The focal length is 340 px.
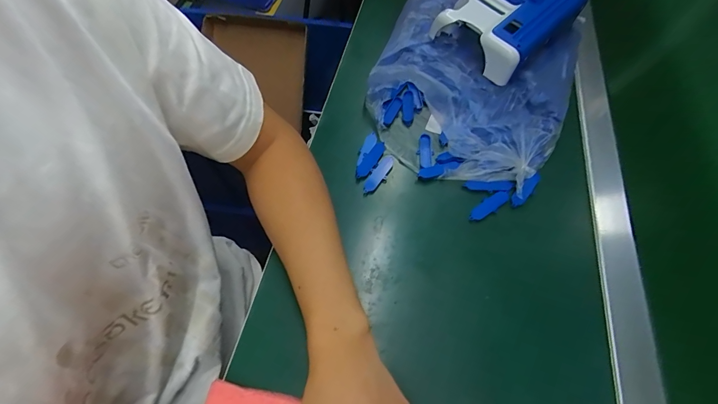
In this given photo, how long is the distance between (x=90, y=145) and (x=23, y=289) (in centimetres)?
8.3

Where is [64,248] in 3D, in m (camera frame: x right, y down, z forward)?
(-0.168, 0.026, 0.191)

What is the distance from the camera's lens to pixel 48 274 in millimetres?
184

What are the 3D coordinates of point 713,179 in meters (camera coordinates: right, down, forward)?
(1.048, -0.065, 0.991)

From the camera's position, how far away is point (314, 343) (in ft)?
0.885

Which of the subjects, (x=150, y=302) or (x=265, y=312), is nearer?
(x=150, y=302)

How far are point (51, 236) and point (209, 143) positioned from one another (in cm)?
13.1

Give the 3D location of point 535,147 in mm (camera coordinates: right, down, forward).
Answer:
(216, -66, 408)

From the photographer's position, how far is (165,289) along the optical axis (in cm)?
28.3

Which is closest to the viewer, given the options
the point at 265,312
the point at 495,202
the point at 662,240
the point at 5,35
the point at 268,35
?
the point at 5,35

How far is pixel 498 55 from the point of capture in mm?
425

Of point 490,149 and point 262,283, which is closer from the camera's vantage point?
point 262,283

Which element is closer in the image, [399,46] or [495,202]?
[495,202]

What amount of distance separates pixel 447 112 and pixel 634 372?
0.734m

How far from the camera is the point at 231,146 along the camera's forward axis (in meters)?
0.304

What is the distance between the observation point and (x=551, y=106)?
1.378 ft

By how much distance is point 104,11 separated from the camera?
18.8 cm

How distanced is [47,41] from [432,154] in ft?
1.165

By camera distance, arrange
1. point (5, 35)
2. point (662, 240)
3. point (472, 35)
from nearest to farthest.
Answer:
point (5, 35) → point (472, 35) → point (662, 240)

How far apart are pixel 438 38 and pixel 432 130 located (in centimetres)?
14.0

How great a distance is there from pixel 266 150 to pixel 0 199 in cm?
19.8

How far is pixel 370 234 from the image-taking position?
0.371m

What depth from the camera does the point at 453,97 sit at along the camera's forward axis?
43.2cm
